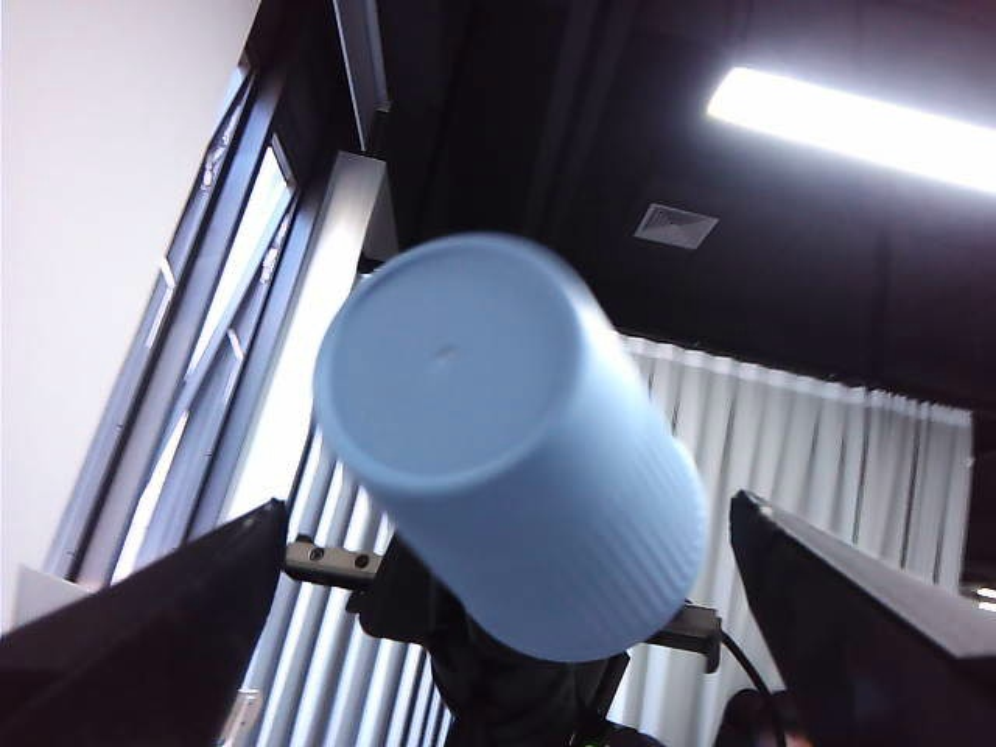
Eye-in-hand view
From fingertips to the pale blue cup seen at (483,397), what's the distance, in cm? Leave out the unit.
2.6
